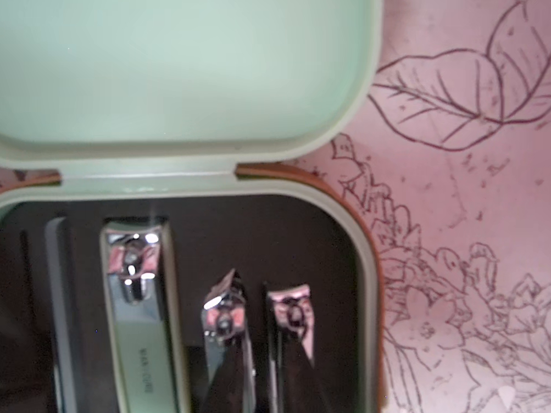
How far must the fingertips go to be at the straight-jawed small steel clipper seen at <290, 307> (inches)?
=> 0.6 in.
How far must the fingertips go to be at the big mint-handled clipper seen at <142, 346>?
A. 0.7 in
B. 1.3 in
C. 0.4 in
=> B
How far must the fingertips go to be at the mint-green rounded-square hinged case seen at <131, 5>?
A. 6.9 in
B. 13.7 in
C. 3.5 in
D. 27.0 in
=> C
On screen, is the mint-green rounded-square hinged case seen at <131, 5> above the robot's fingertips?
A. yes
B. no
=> A
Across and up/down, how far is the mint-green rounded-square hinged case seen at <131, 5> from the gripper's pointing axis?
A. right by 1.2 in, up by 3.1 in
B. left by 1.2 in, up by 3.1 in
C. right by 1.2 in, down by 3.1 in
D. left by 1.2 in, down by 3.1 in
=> B
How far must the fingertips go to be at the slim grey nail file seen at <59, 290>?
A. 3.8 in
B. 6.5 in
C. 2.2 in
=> C
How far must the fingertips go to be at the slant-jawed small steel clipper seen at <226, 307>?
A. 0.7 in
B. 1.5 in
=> A
